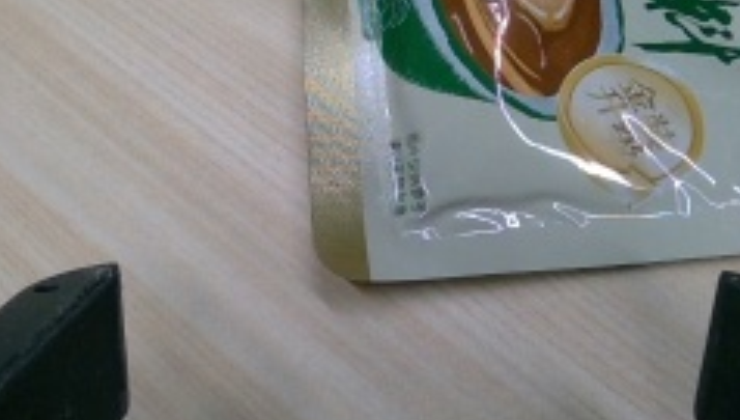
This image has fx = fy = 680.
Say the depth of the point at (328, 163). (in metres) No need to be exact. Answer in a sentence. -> The range from the camera to the point at (328, 163) is 0.13 m.
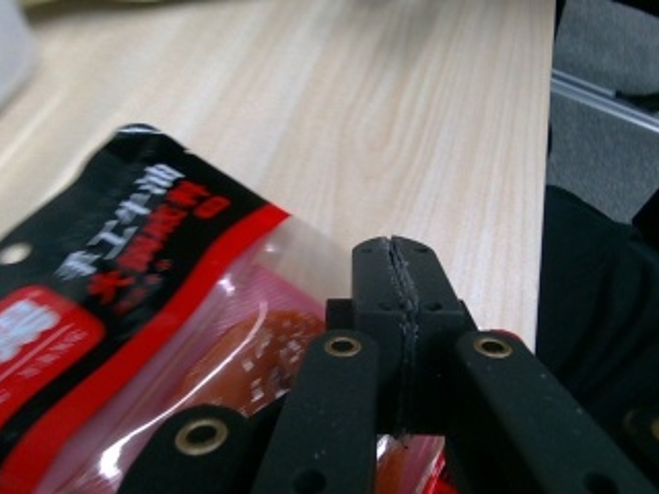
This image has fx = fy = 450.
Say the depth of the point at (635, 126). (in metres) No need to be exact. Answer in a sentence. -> The range from the camera to the point at (635, 126) is 1.06 m.
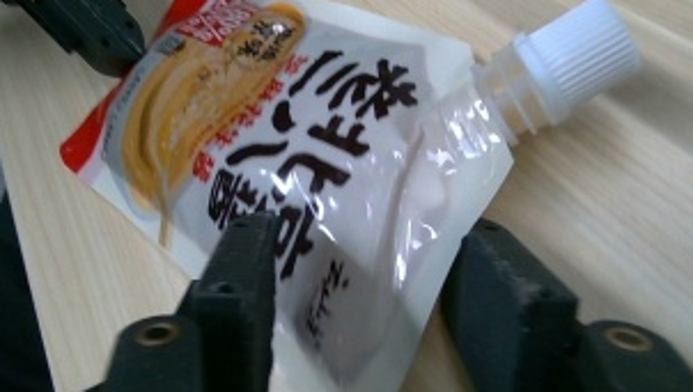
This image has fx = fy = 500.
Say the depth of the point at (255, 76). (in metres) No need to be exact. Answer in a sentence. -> The range from the camera to the point at (255, 76) is 0.14 m.
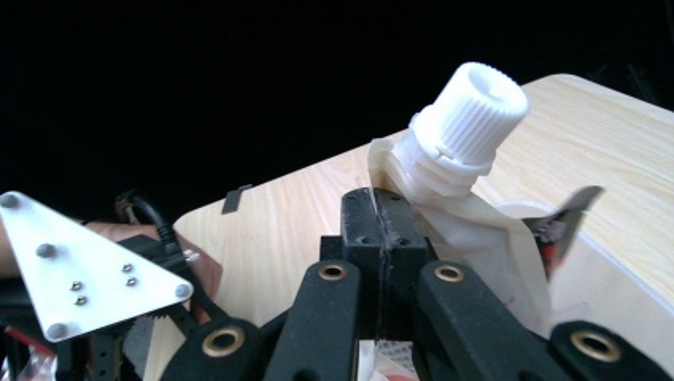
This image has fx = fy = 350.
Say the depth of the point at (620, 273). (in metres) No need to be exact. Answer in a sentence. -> The range from the camera to the point at (620, 273) is 0.17 m.
